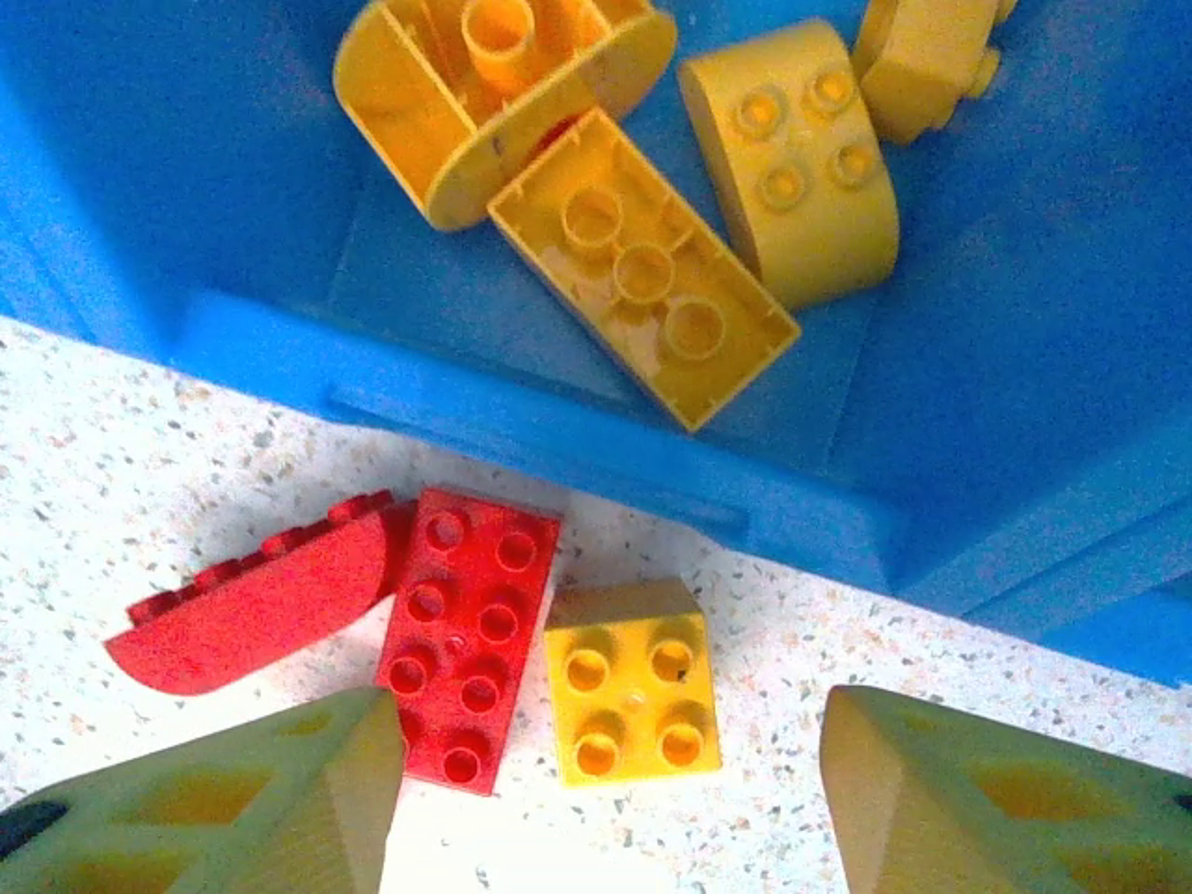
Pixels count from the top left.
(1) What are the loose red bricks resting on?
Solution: The white speckled surface
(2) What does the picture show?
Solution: A gripper's view of red and yellow toy bricks, some on a speckled surface and some in a blue container.
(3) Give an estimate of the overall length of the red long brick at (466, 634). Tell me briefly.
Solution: Estimated 63 mm.
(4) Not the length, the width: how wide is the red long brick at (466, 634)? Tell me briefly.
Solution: That'd be about 31 mm.
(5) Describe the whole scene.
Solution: A blue plastic container holding several yellow toy bricks sits on a white speckled surface. Two red bricks and a yellow brick lie on the surface just outside it. Two greenish gripper fingers reach in from the bottom corners.
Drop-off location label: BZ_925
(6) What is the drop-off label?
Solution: BZ_925
